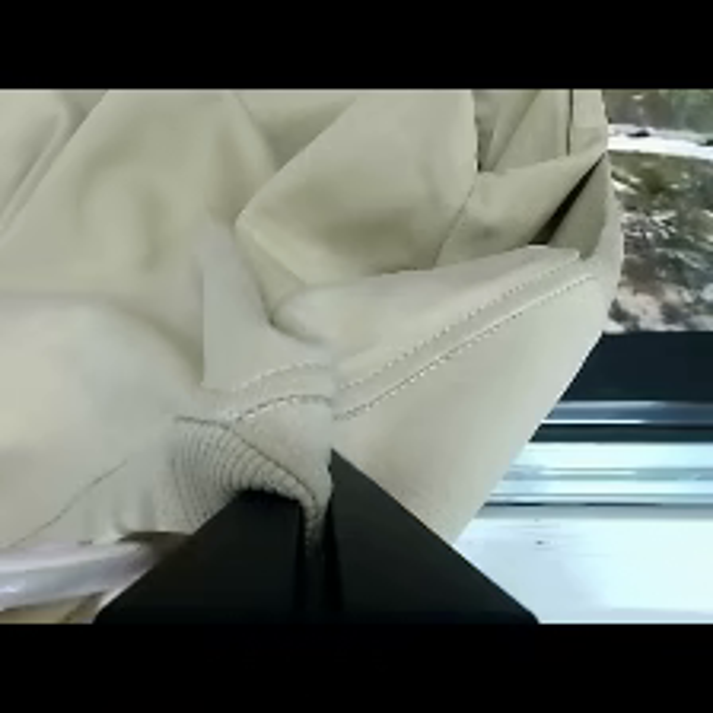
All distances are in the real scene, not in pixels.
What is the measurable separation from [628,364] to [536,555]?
0.13 m

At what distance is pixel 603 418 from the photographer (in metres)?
0.42

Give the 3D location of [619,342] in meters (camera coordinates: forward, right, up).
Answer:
(0.411, 0.175, 0.030)

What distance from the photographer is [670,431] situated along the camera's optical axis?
42.1 centimetres

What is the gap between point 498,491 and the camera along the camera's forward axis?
0.44 metres

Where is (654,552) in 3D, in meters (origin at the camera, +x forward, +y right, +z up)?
(0.441, 0.208, -0.095)

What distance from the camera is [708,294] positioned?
39.6 cm

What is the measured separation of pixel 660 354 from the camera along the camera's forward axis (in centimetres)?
41.0

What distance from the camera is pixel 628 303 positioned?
1.322 ft

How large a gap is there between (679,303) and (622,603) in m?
0.19

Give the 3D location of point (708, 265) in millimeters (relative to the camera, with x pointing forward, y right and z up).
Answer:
(393, 214, 69)

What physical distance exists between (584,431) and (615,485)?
39 mm

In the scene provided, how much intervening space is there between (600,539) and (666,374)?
107 mm

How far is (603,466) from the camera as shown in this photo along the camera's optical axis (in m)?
0.43

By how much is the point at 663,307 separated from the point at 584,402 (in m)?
0.07

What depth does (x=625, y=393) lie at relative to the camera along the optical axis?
1.372ft

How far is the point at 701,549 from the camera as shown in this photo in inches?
17.22

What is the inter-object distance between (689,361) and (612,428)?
0.06 metres
